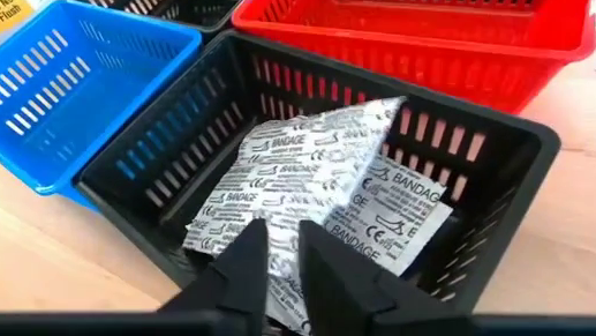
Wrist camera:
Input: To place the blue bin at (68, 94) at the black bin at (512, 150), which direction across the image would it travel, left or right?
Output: Right
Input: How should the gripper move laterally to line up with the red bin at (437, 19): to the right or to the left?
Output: Right
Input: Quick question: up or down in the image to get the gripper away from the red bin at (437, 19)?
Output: Down
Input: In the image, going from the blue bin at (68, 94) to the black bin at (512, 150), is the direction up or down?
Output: Down
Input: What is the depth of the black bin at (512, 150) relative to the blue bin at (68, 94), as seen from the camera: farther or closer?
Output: Closer
